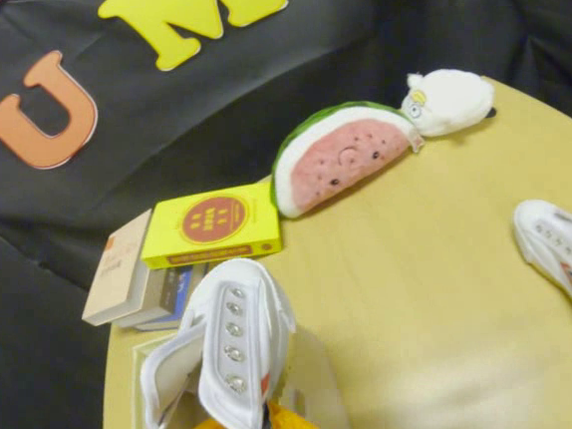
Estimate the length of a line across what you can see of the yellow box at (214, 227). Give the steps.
Physical span ≈ 26.2 cm
Opposite edges: (144, 242), (277, 214)
Span in the image = √((277 − 144)² + (242 − 214)²) = 136 px
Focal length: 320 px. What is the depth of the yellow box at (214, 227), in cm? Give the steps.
Depth = focal length × physical span ÷ span in the image = 320 × 26.2 ÷ 136 = 61.6 cm
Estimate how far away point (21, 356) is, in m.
0.703
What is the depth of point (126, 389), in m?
0.565
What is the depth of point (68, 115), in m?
0.601
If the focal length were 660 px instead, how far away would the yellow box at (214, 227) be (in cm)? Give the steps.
Depth = focal length × physical span ÷ span in the image = 660 × 26.2 ÷ 136 = 127.1 cm
